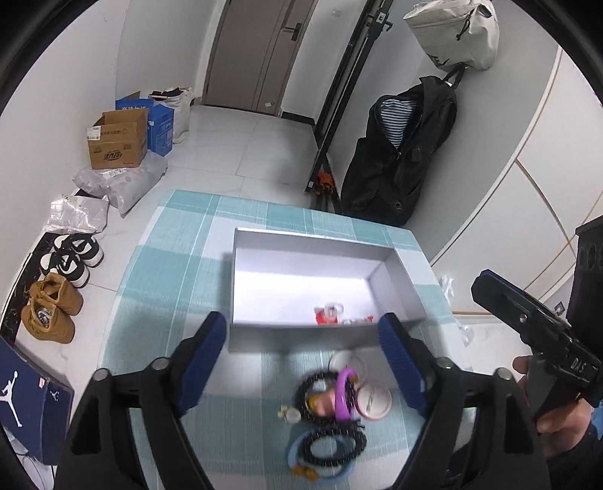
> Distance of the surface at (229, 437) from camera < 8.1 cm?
No
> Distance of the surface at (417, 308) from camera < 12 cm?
No
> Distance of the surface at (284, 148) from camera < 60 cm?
No
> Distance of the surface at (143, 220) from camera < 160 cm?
Yes
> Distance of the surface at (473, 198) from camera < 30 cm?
No
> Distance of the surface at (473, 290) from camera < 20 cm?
Yes
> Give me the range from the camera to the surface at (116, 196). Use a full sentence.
The camera is separated from the surface at (116, 196) by 68.2 cm.
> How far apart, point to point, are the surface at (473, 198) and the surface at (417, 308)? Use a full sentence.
The vector from the surface at (473, 198) to the surface at (417, 308) has a length of 34.5 cm.
